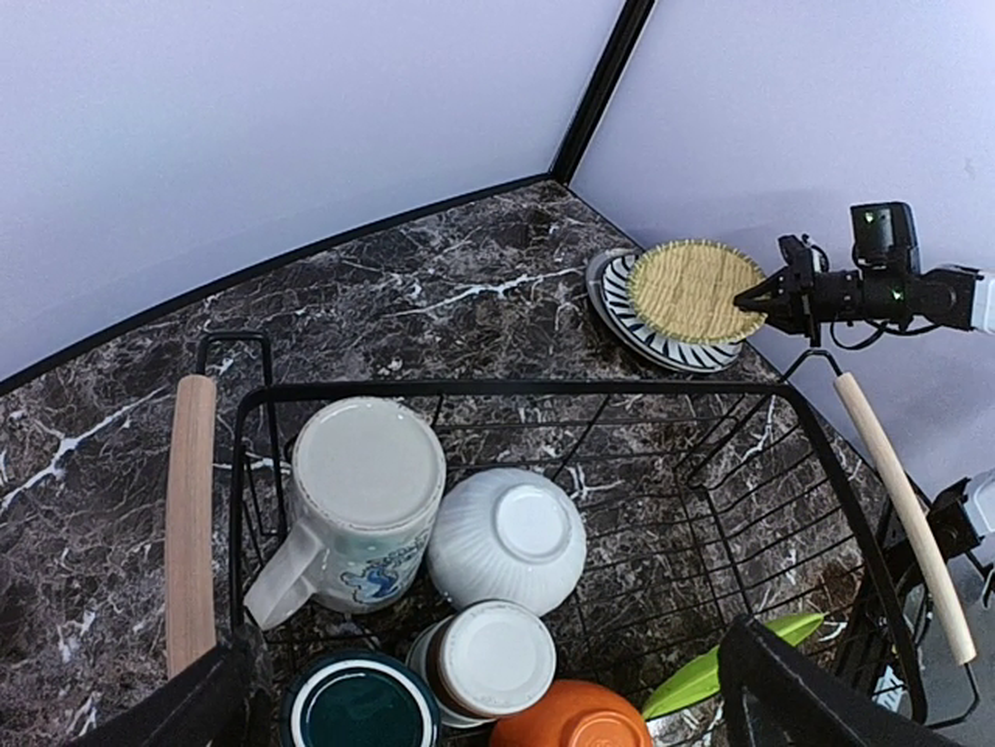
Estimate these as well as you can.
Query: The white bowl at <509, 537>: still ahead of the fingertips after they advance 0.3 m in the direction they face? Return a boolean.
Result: False
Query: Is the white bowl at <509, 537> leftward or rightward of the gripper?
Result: Right.
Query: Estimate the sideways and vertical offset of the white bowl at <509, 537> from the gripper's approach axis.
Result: Right by 0.012 m, down by 0.138 m.
